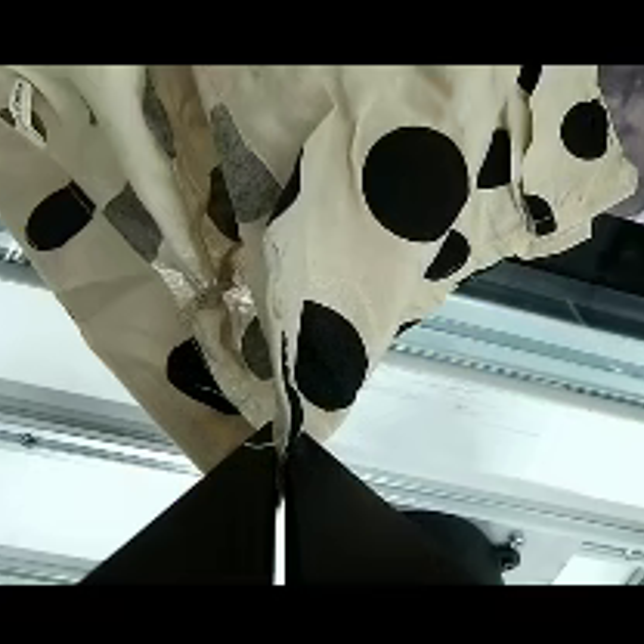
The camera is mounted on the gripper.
How much distance separates the camera from point (487, 339), in meters? Digits only.
0.370
For this image, is point (419, 369) less than 0.22 m away from the camera?
No.
What depth does the camera see point (549, 500) at, in meters? Digits only.
0.434
How much distance separates the camera from point (51, 410), in meters? Digits only.
0.380
how far is point (419, 369) from point (26, 308) in real life
Answer in meters. Digits only.
0.204
Give me the range from the camera to point (422, 360). Answer in meters. Digits only.
0.374
How far back from the lens is point (447, 363), in meters? Digits only.
0.376
Camera-to-point (26, 308) range, in meters? Digits only.
0.347
